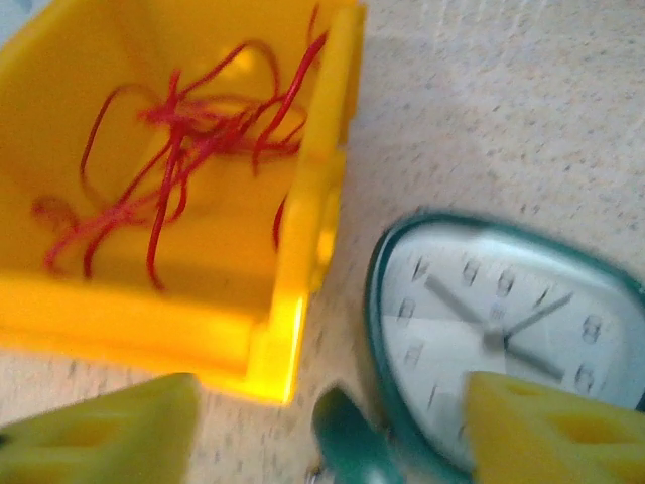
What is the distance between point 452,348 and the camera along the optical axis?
117 millimetres

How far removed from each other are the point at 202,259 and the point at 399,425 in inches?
4.68

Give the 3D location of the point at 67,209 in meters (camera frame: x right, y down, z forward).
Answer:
(-0.105, -0.015, 0.159)

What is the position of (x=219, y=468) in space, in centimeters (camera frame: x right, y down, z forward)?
(-3.7, 7.9, 13.9)

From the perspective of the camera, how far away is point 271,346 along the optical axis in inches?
4.53

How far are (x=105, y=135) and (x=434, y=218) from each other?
0.480 ft

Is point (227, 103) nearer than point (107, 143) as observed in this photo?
No

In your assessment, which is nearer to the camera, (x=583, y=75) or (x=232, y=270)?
(x=232, y=270)

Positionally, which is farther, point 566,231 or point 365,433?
point 566,231

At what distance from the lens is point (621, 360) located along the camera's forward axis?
0.108 metres

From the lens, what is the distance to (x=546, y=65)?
0.862 feet

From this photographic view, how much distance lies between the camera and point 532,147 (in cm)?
22.1

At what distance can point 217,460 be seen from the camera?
0.460 ft

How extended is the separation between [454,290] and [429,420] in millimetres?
40

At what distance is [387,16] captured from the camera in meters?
0.299

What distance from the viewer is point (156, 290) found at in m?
0.171

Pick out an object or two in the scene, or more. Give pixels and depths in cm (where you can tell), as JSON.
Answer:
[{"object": "yellow bin", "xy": [131, 323], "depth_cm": 12.4}, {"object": "red cables", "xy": [181, 131]}]

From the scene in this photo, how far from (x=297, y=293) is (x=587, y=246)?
15.3cm
